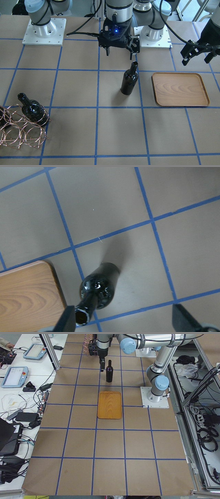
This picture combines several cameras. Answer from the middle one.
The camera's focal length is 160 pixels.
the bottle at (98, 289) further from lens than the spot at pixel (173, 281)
no

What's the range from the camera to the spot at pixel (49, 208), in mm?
around 471 millimetres

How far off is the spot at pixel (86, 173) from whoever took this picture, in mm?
around 446 millimetres

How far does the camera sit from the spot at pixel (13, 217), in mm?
around 490 millimetres

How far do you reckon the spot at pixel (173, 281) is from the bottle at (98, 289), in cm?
around 25 centimetres

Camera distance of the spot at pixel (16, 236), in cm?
around 50 centimetres

